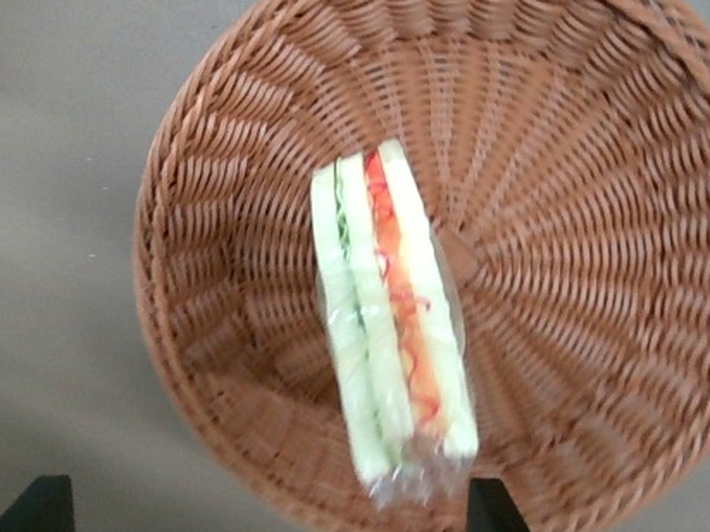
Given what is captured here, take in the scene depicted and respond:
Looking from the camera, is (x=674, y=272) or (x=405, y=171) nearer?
(x=405, y=171)

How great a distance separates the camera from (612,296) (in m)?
0.341

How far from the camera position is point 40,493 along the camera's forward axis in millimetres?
133

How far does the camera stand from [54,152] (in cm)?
34.8

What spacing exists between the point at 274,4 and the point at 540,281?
184 millimetres

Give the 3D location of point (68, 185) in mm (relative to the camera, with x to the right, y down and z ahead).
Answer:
(-154, -43, 352)

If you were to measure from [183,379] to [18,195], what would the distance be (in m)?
0.142

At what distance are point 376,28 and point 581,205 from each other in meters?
0.130

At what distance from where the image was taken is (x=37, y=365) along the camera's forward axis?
37.6 centimetres

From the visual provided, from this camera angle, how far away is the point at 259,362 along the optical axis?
357 mm

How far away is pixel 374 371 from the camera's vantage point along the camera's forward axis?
257 millimetres

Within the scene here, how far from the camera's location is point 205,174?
315 mm

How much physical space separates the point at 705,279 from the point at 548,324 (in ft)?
0.243

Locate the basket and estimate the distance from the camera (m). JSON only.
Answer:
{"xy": [631, 145], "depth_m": 0.332}

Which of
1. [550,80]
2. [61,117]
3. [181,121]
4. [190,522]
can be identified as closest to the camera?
[181,121]

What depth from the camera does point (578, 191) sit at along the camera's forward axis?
33.0 centimetres

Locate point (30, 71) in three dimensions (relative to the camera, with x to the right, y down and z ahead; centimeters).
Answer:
(-16.9, -10.1, 33.9)

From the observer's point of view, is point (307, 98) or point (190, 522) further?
point (190, 522)
